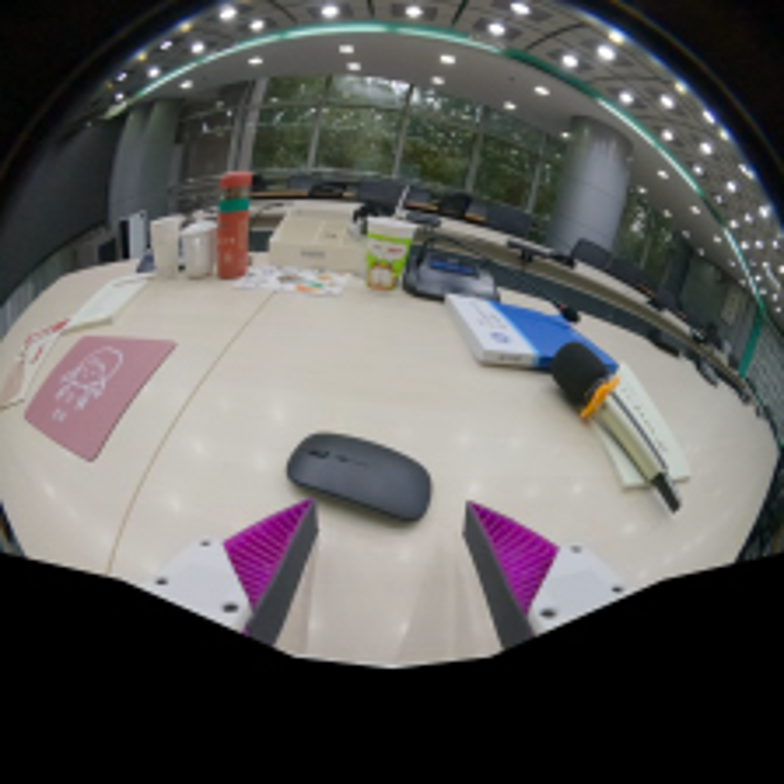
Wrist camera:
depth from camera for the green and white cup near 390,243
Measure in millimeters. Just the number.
475
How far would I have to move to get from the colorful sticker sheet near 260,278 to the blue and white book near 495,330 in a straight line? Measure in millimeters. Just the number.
447
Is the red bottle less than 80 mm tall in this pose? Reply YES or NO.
NO
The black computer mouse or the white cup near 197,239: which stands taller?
white cup
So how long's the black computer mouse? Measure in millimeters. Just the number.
106
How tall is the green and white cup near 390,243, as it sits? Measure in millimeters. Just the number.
129
